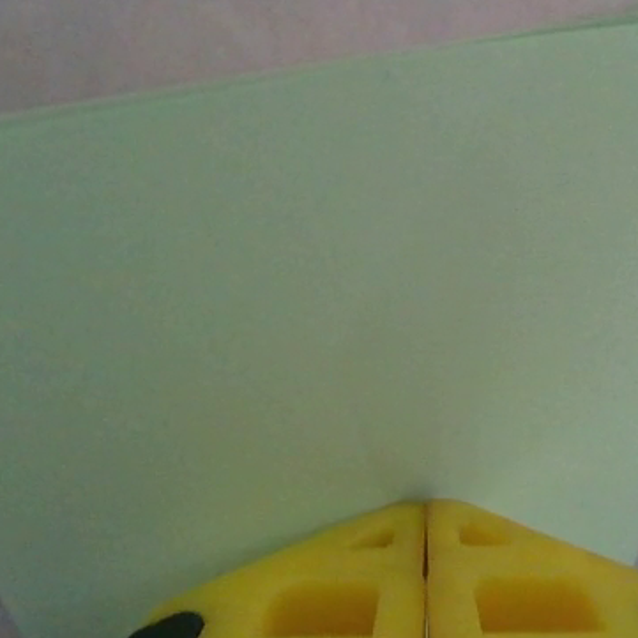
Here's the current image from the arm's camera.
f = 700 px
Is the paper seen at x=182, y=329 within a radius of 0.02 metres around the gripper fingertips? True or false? false
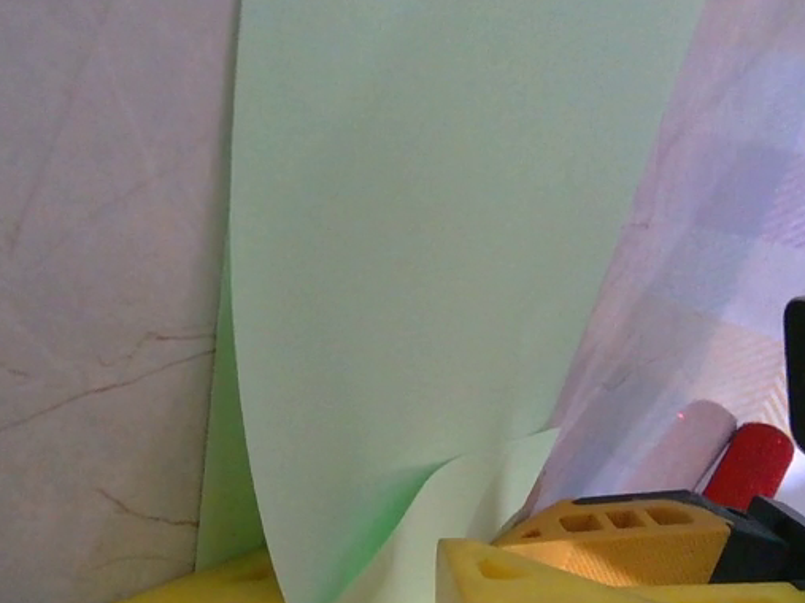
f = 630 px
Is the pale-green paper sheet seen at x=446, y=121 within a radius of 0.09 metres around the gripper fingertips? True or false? true
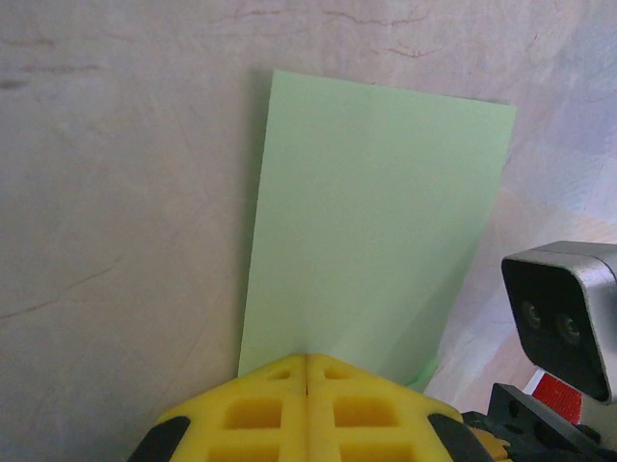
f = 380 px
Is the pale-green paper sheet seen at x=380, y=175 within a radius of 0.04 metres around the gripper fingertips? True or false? false
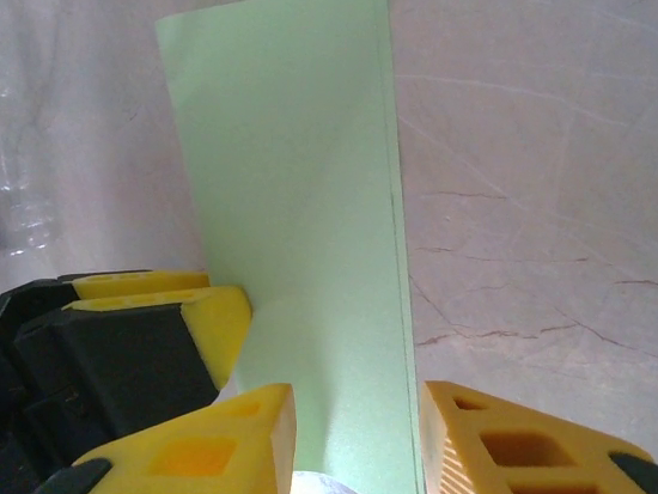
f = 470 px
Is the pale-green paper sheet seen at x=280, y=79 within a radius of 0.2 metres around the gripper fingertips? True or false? true
